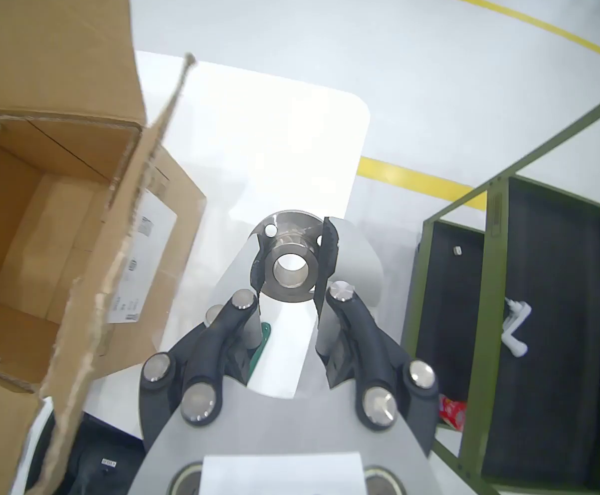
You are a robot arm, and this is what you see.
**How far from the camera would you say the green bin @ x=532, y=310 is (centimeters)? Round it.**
50 cm

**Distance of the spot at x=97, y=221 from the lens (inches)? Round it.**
14 in

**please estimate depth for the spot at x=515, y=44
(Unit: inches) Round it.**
51 in

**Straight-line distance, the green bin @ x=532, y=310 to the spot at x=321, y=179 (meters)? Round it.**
0.56 m

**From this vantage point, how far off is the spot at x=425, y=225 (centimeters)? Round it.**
86 cm

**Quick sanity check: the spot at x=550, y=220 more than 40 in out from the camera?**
no

